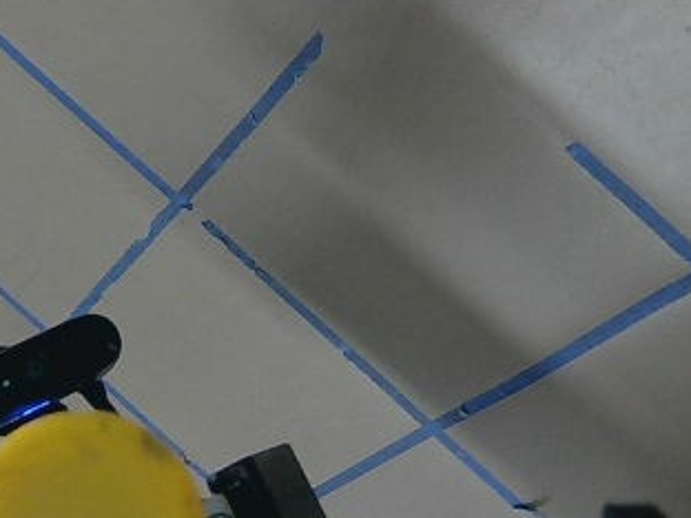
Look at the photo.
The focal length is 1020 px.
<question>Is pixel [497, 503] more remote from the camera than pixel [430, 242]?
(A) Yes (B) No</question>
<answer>(A)</answer>
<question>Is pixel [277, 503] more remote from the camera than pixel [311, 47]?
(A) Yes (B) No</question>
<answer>(B)</answer>
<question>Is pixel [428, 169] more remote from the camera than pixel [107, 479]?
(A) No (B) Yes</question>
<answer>(B)</answer>
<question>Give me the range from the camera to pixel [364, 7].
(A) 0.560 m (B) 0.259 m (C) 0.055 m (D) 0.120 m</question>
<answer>(A)</answer>
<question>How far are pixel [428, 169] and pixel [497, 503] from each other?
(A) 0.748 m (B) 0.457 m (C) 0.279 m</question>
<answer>(C)</answer>
